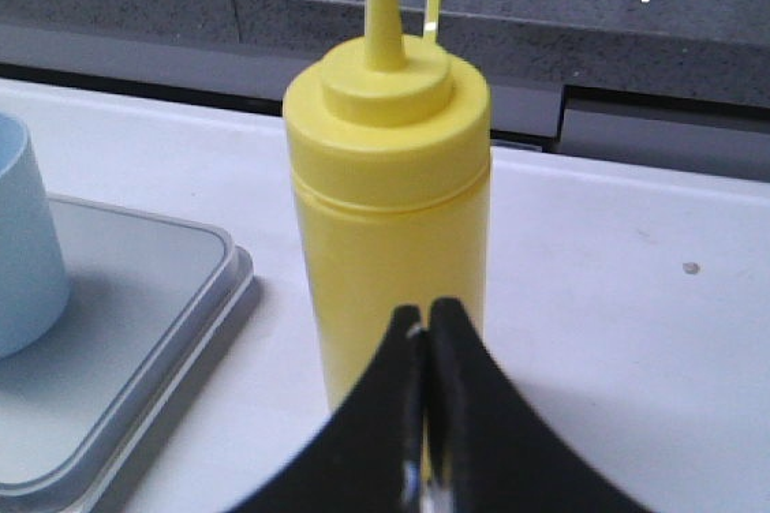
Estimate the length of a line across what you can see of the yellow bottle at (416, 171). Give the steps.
Physical size ≈ 5.6 cm
Edges: (293, 189), (489, 162)
Size in the image = √((489 − 293)² + (189 − 162)²) = 198 px
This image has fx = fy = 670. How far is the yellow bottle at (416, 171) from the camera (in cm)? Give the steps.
Depth = focal length × physical size / size in the image = 670 × 5.6 / 198 = 18.9 cm
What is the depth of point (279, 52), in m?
0.465
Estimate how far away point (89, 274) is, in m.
0.311
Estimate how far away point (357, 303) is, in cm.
20.3
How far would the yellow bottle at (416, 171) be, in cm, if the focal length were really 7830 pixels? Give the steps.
Depth = focal length × physical size / size in the image = 7830 × 5.6 / 198 = 221.5 cm
